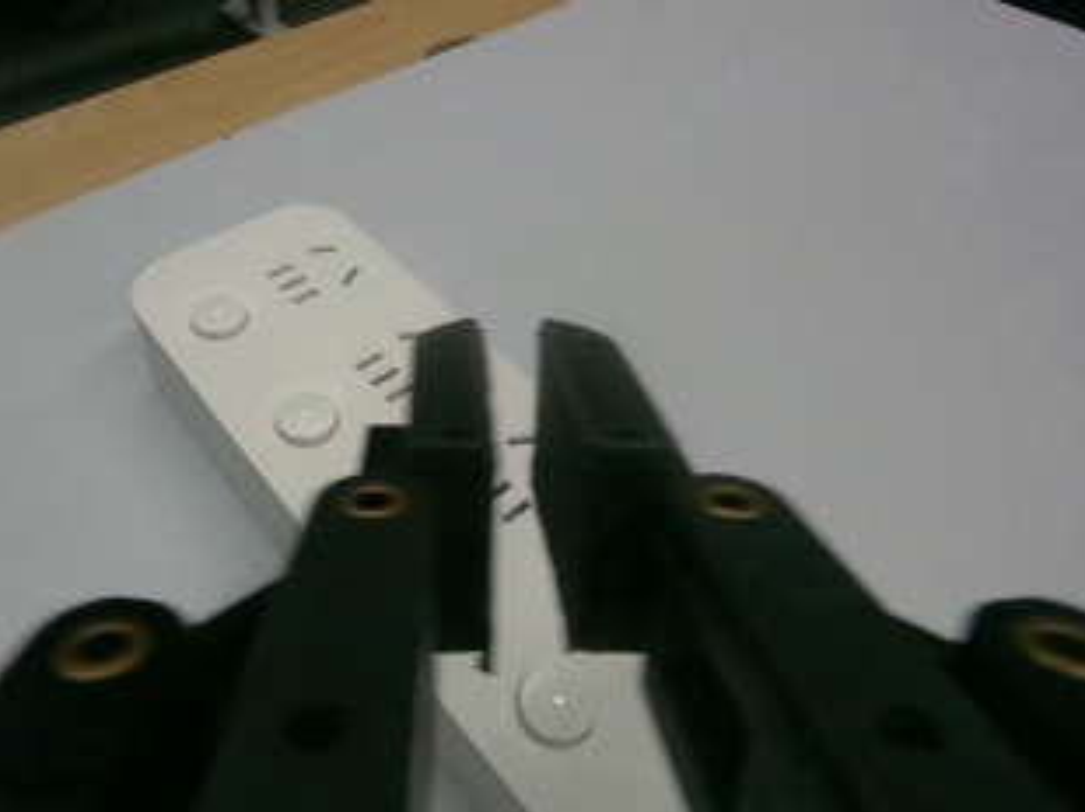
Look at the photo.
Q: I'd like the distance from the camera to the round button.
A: 5.4 in
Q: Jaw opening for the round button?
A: 0.6 in
